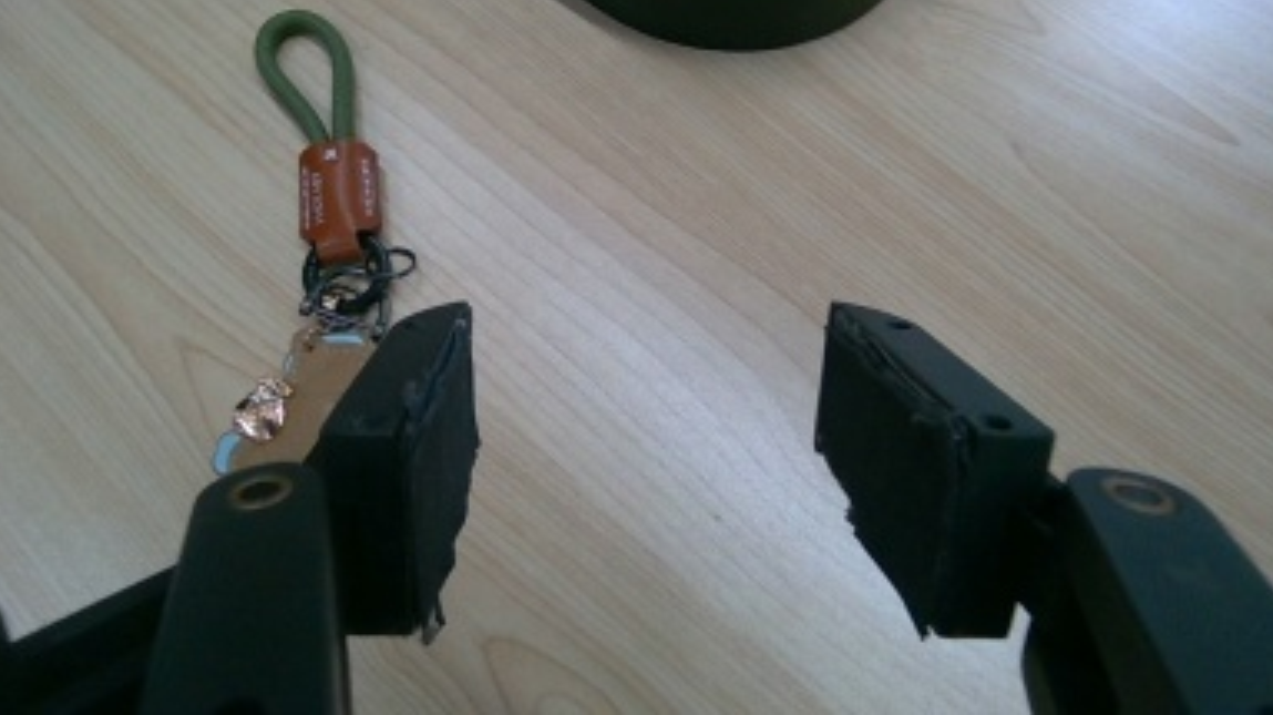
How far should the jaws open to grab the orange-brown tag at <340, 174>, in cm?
2.5 cm
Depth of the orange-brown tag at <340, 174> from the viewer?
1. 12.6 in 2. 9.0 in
2. 9.0 in
